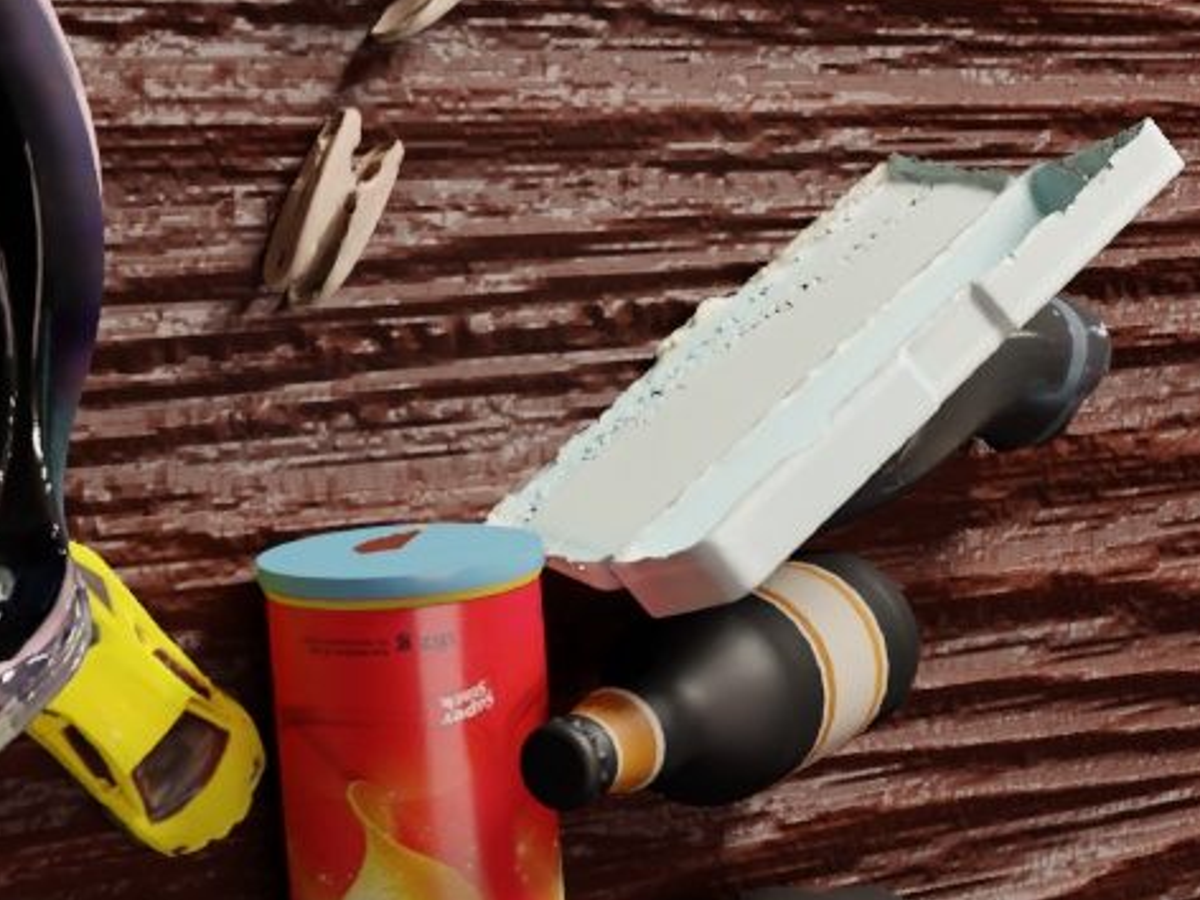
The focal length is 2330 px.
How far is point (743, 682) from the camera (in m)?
0.640
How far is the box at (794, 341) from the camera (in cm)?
68.7
